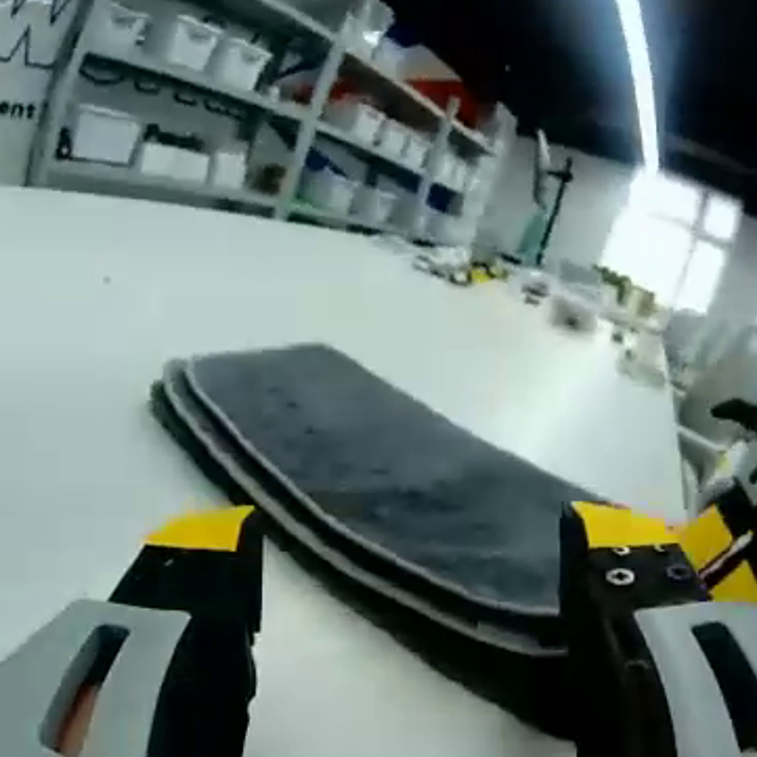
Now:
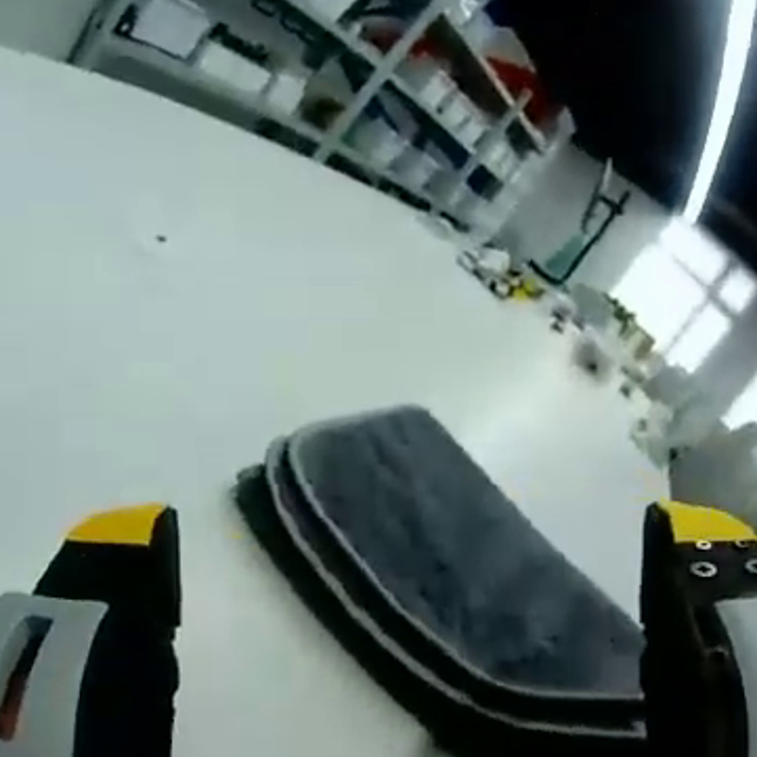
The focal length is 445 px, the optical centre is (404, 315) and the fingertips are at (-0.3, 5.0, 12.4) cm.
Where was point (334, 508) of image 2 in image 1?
[248, 426]
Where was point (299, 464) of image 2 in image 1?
[200, 384]
